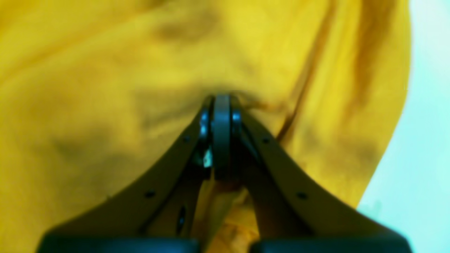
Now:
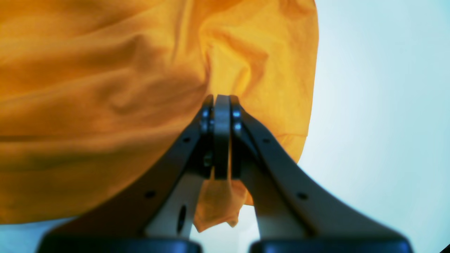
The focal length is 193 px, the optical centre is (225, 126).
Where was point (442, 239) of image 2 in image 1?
out of view
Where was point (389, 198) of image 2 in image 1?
out of view
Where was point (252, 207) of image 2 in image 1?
hidden
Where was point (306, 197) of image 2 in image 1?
on the gripper
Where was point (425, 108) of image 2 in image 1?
out of view
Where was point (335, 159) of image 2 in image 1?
out of view
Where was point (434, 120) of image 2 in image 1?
out of view
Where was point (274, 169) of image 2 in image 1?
on the gripper
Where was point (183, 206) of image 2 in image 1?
on the gripper
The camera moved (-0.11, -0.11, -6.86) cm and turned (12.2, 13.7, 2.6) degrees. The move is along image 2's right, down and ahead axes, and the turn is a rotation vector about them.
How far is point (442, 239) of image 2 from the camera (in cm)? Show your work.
In image 1: out of view, so can't triangulate
Depth ≈ 24.3 cm
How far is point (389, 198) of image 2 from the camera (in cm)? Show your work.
In image 1: out of view, so can't triangulate
Depth ≈ 22.0 cm
